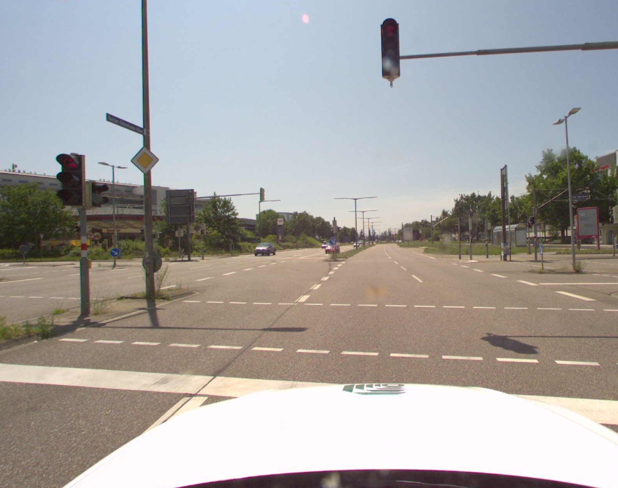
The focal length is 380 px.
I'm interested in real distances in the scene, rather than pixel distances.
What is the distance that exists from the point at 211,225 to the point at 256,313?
54757mm

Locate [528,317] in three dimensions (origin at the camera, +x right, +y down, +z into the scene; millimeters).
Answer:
(4254, 1423, 6736)

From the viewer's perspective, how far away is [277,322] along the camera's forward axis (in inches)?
295

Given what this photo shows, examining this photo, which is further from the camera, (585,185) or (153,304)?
(585,185)

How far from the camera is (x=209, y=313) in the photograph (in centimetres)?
884

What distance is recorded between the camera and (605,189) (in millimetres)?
50873

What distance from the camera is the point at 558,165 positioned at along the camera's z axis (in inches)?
2137

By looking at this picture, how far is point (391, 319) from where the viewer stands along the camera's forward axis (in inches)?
286

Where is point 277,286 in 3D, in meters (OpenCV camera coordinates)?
(-1.03, 1.48, 13.68)

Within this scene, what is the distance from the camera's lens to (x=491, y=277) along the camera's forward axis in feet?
47.5

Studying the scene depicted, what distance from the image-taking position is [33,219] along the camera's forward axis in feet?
171

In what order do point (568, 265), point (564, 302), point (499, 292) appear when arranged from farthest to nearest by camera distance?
1. point (568, 265)
2. point (499, 292)
3. point (564, 302)

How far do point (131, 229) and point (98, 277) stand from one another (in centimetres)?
6090

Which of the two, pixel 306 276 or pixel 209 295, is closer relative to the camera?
pixel 209 295

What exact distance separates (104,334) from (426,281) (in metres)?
10.2

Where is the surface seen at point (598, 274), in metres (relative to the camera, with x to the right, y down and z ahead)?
(11.99, 1.27, 13.95)

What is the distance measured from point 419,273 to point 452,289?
20.1 ft

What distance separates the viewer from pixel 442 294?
10.4 meters

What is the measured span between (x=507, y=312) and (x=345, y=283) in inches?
283

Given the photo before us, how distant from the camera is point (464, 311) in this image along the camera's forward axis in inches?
302

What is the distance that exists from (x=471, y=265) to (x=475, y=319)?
16.3 meters

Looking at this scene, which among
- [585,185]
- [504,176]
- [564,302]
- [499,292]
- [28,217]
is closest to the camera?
[564,302]

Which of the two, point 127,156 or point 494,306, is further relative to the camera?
point 127,156
